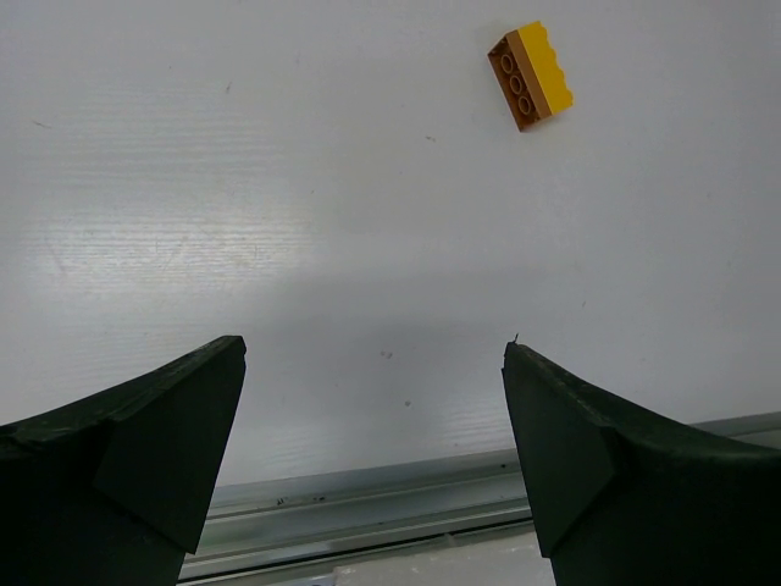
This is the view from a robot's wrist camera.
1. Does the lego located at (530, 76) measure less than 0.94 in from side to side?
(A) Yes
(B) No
(B) No
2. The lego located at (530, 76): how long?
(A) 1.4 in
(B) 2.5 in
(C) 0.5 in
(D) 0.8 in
(B) 2.5 in
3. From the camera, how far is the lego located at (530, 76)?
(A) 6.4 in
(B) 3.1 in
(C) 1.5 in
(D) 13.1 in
(D) 13.1 in
